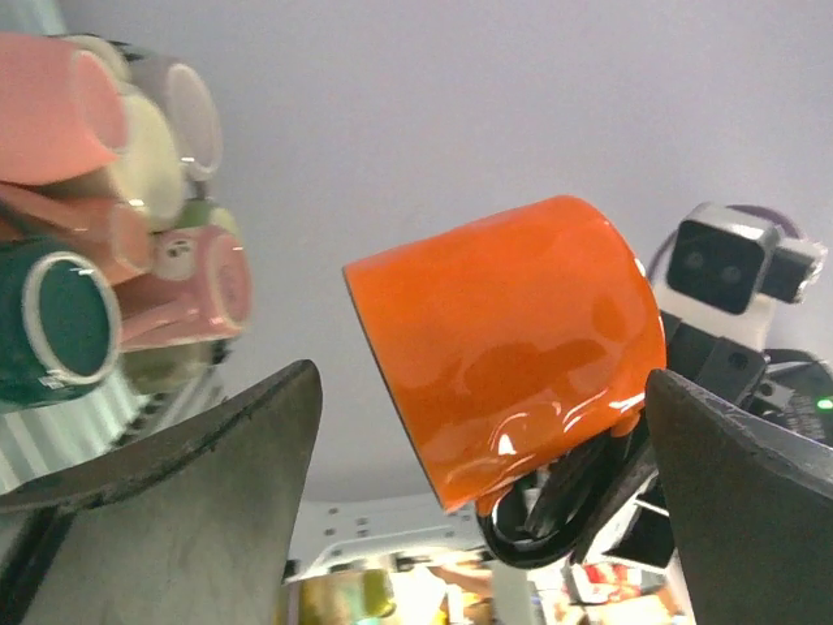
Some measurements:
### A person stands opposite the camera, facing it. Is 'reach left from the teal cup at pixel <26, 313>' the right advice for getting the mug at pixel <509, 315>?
yes

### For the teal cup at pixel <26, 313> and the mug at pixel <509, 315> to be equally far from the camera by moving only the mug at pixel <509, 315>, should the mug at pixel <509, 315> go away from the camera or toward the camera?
away from the camera

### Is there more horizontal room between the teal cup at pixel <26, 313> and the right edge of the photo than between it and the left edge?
yes

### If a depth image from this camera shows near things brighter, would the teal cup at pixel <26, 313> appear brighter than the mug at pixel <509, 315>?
no

